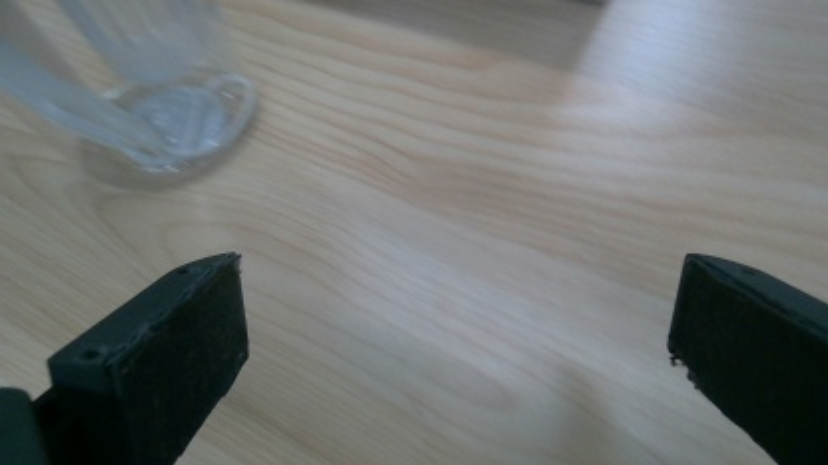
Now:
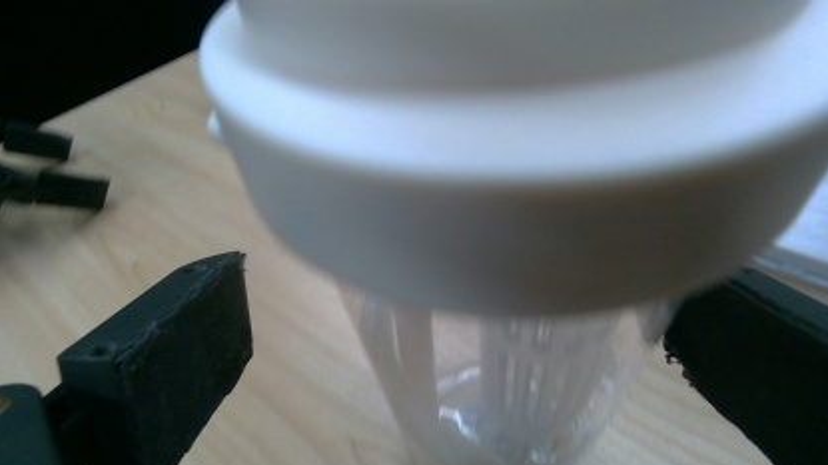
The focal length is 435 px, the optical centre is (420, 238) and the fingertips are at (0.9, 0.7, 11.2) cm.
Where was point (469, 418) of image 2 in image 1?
[164, 117]
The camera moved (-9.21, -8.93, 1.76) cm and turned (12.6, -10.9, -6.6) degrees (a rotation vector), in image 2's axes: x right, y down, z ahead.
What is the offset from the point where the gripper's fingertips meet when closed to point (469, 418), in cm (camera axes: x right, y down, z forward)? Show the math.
Same point in image 1: (164, 117)
Lens distortion: small
Without the rotation = (164, 117) rotated by (-12.6, 10.9, 6.6) degrees = (281, 201)
Disparity in y = 201 − 418 = -217 px
Pixels from centre = 201 − 238 = -37 px
Depth = (focal length × move down − pixels from centre × move ahead) / disparity = (435 × (-8.93) − (-37) × 1.76) / (-217) = (-3884.55 − (-65.12)) / (-217) = -3819.43 / (-217) = 17.6 cm
Right of the camera = (x − centre x) × depth / focal length = (469 − 420) × 17.6 / 435 = 2.0 cm
Down from the camera = (y − centre y) × depth / focal length = (418 − 238) × 17.6 / 435 = 7.3 cm
Offset = (right, down, depth) − fingertips = (2.0, 7.3, 17.6) − (0.9, 0.7, 11.2) = (1.1, 6.6, 6.4) cm
Is that point where the fingertips would close? no
